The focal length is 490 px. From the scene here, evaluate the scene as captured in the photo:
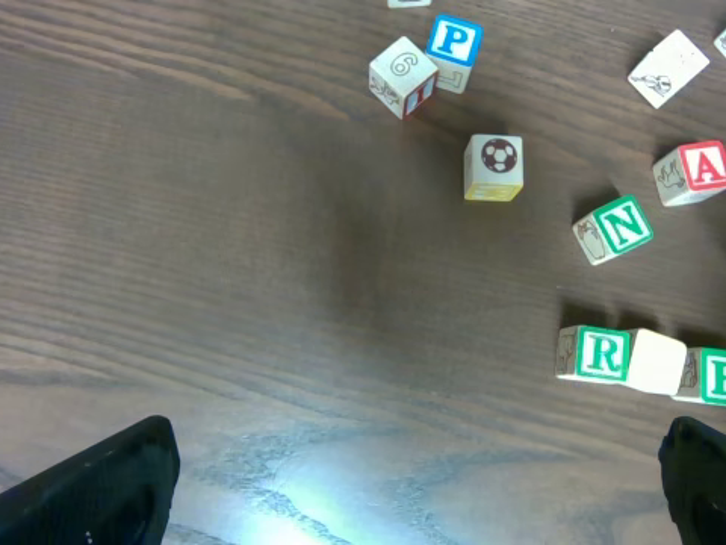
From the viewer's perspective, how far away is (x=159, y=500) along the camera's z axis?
0.317 feet

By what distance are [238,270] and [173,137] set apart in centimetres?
9.4

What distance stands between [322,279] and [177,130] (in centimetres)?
13.0

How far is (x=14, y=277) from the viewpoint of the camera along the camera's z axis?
301mm

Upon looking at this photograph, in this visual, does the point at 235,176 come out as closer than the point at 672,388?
No

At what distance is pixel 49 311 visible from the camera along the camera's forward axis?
297mm

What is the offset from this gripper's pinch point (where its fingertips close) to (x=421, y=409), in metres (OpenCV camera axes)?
(0.025, 0.045, 0.187)

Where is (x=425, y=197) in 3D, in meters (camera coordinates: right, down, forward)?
(0.040, -0.047, 0.305)

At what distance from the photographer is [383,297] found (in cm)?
29.4

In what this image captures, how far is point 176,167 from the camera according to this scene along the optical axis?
312 mm

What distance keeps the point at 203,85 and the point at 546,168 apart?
225mm

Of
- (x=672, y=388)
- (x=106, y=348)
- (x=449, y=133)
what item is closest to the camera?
(x=672, y=388)

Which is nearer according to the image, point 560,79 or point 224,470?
point 224,470

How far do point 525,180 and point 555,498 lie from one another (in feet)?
0.63

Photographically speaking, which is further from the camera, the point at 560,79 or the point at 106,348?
the point at 560,79

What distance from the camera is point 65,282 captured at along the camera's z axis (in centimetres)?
30.0

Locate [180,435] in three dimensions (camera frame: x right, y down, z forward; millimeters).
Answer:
(-100, 90, 282)

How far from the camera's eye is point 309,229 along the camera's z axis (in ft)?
0.99

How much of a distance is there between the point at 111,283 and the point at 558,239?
269 mm

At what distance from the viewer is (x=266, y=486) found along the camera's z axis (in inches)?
10.87

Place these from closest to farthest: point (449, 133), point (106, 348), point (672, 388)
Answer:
point (672, 388)
point (106, 348)
point (449, 133)

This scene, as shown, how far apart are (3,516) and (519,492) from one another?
26.3cm

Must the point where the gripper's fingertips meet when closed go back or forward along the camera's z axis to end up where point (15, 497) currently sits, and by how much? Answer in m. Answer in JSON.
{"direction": "back", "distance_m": 0.024}

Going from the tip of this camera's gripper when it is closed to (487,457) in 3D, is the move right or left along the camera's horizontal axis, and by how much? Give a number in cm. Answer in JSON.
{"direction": "right", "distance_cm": 6.3}

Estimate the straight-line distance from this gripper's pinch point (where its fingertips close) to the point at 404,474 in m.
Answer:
0.20

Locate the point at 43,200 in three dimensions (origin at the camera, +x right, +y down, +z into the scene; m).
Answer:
(-0.188, -0.042, 0.310)

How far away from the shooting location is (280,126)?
315mm
